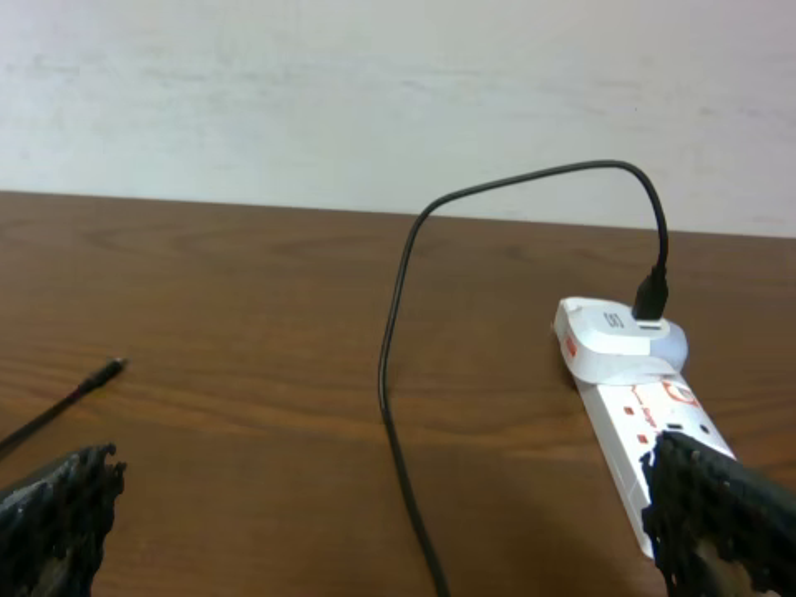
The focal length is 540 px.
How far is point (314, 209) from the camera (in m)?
0.61
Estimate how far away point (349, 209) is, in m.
0.61
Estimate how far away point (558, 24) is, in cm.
50.5
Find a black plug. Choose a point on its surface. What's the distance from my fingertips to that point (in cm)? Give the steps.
Where the fingertips would meet: pixel (365, 493), depth ≈ 9.5 cm
Black plug: pixel (649, 304), depth ≈ 34.8 cm
Forward = object depth − fingertip depth = 34.8 − 9.5 = 25.3 cm
Right of the fingertips ≈ 18.4 cm
Down from the fingertips ≈ -3.0 cm
Distance = √(forward² + right² + down²) = √(25.3² + 18.4² + (-3.0)²) = 31.4 cm
